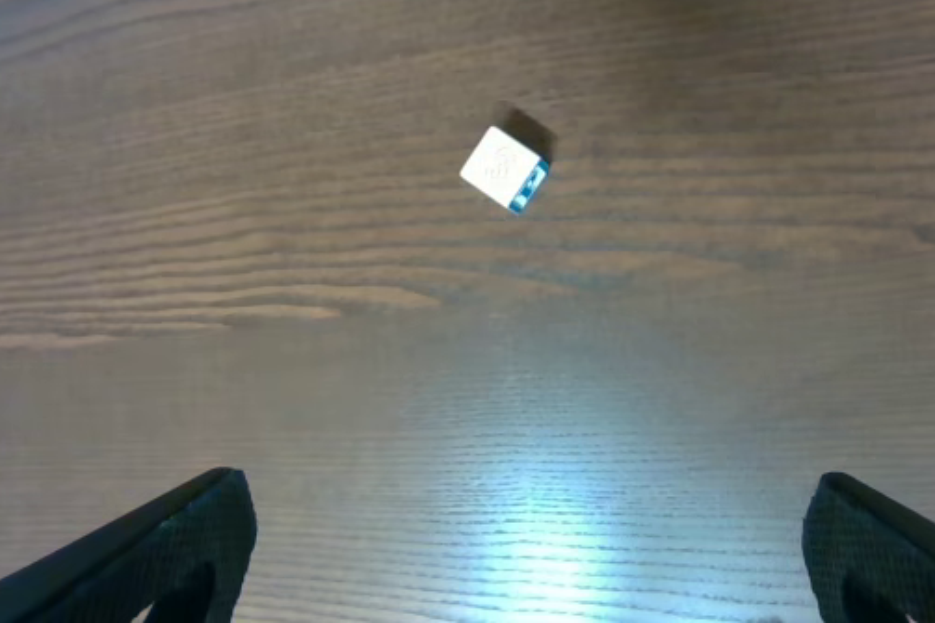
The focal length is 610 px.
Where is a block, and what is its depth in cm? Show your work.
Pixel: (504, 170)
Edge pixels: (488, 196), (522, 145)
Apparent size = √((522 − 488)² + (196 − 145)²) = 61 px
Physical size ≈ 3.0 cm
Depth = focal length × physical size ÷ apparent size = 610 × 3.0 ÷ 61 = 30.0 cm
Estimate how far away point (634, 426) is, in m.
0.313
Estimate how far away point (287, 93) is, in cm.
35.7
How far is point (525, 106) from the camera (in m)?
0.326
